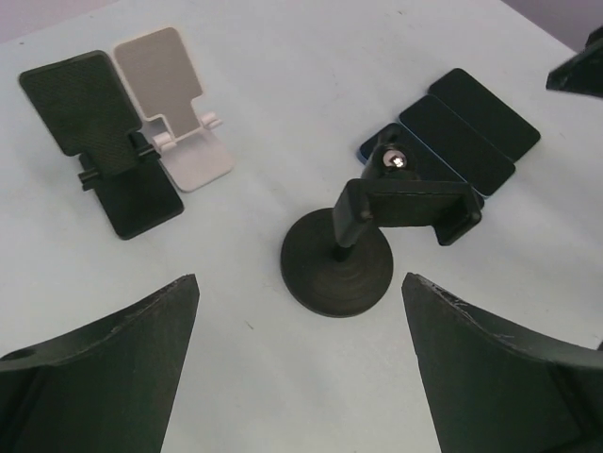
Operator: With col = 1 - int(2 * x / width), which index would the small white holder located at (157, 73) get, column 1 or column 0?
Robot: Column 1.
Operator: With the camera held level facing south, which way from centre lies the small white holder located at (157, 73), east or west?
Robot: East.
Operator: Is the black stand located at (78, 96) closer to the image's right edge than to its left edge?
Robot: No.
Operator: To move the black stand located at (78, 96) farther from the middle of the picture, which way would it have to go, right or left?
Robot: Left.
